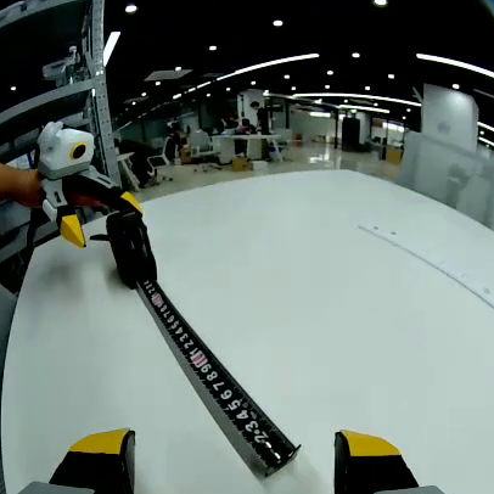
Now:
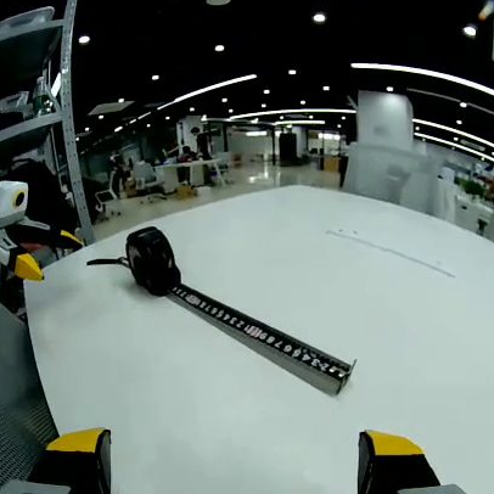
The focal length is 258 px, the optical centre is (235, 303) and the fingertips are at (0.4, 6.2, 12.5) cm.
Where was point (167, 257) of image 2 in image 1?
[138, 245]
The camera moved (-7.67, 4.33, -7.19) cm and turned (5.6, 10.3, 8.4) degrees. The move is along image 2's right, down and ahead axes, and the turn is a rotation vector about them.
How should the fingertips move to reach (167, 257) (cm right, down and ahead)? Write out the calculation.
In image 1: (138, 245)
Lens distortion: small
Without the rotation = (138, 245) rotated by (-5.6, -10.3, -8.4) degrees = (76, 286)
Shift in x = 76 - 167 = -91 px
Pixels from centre = 76 - 235 = -159 px
Depth = (focal length * move right - pixels from centre * move ahead) / shift = (258 * (-7.67) - (-159) * (-7.19)) / (-91) = (-1978.86 - 1143.21) / (-91) = -3122.07 / (-91) = 34.3 cm
Right of the camera: about -9.5 cm
Down from the camera: about -6.4 cm
From the fingertips = (right, down, depth) - fingertips = (-9.5, -6.4, 34.3) - (0.4, 6.2, 12.5) = (-9.9, -12.6, 21.8) cm
Between the fingers? no
